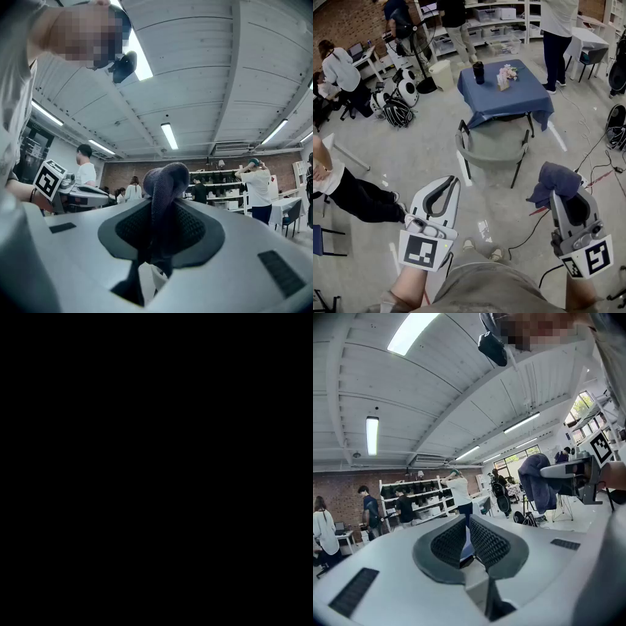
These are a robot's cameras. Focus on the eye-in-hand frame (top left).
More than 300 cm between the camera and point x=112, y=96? Nope.
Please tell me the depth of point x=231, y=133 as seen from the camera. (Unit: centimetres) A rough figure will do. Maybe 229 cm.
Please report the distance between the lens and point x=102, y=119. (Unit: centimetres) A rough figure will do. It's roughly 233 cm from the lens.
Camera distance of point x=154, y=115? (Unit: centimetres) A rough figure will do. Somewhere near 208 cm.
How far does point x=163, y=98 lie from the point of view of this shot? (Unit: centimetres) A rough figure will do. Roughly 164 cm from the viewpoint.
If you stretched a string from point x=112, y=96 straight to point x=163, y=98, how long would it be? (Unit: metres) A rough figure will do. About 0.95 m.
